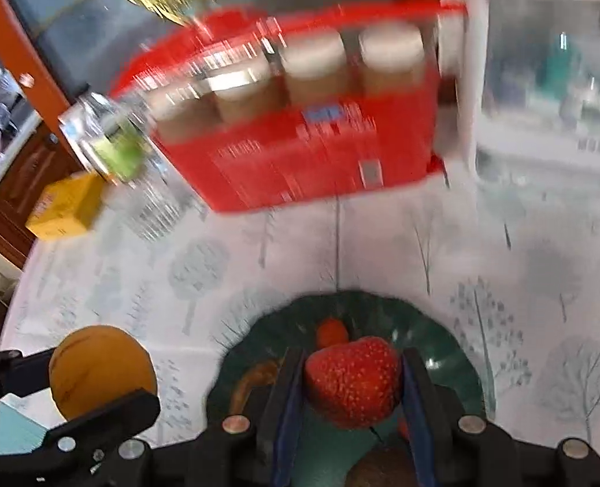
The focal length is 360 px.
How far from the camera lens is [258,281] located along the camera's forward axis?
377 mm

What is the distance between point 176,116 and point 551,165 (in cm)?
38.4

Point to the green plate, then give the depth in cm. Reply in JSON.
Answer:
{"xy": [461, 365], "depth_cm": 24.9}

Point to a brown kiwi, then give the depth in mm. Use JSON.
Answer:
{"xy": [386, 486], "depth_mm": 189}

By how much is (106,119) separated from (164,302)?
0.306 m

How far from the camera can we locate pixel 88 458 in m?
0.090

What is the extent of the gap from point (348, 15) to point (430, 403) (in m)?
0.275

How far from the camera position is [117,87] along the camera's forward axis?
0.293 meters

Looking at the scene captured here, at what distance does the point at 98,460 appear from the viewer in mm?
94

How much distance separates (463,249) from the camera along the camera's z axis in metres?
0.331

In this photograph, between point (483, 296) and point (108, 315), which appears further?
point (108, 315)

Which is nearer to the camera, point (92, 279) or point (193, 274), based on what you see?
point (193, 274)

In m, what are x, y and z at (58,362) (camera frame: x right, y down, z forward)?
(-0.102, 0.046, 0.115)

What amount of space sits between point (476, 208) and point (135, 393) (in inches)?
14.23

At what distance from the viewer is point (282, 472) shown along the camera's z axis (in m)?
0.070

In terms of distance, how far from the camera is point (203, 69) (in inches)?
11.04

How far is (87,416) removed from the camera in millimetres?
103

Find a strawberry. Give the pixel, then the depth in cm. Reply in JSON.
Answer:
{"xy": [354, 379], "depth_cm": 10.1}

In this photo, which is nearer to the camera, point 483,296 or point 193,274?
point 483,296

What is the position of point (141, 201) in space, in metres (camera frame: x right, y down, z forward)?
(-0.225, -0.060, 0.463)

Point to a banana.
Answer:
(250,382)
